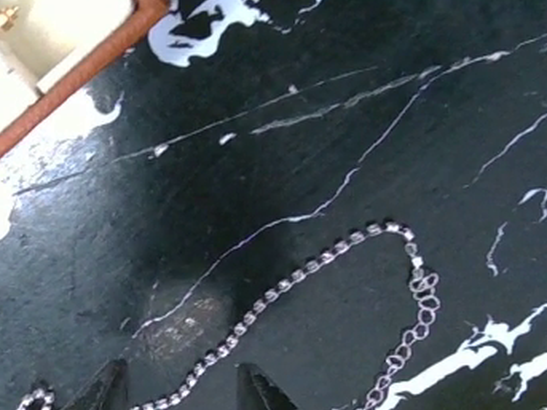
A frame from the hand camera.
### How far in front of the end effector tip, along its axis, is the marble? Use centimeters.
3.7 cm.

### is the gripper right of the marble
No.

